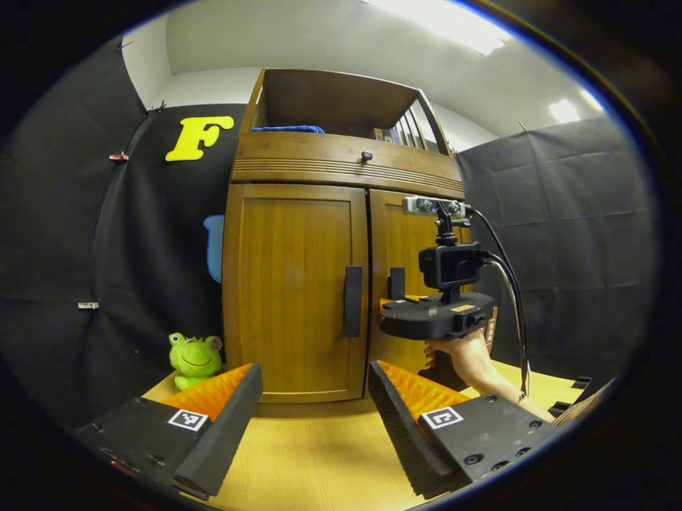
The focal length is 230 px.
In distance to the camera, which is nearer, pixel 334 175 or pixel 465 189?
pixel 334 175

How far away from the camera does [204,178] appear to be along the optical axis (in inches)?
30.98

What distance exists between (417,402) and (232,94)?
152.9 centimetres

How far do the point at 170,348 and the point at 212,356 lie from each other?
47.2 centimetres

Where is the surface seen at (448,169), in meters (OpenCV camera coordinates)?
(0.299, -0.260, 0.529)

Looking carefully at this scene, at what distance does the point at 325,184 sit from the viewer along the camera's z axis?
0.46 metres

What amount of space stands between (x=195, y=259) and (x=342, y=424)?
0.82 m

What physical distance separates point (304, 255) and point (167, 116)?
1.19 metres

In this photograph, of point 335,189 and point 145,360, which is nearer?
point 335,189

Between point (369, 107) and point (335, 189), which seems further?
point (369, 107)

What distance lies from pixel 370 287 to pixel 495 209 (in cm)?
110.3

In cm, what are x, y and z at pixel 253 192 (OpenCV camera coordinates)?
(-17.0, -14.3, 41.1)

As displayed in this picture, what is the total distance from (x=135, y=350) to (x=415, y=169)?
1269mm

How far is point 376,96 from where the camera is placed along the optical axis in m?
0.68

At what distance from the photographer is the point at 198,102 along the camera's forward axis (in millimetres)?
797

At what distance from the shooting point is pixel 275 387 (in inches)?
15.55

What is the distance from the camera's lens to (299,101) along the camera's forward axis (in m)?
0.71

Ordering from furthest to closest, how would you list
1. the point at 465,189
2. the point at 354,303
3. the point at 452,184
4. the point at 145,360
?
the point at 465,189 > the point at 145,360 > the point at 452,184 > the point at 354,303

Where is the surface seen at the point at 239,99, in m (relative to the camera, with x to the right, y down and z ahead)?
(-0.524, -1.017, 0.895)

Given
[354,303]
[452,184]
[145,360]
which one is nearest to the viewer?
[354,303]

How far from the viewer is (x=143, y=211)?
660 mm

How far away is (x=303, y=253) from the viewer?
1.403 feet

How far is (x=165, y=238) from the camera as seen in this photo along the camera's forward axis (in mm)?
710
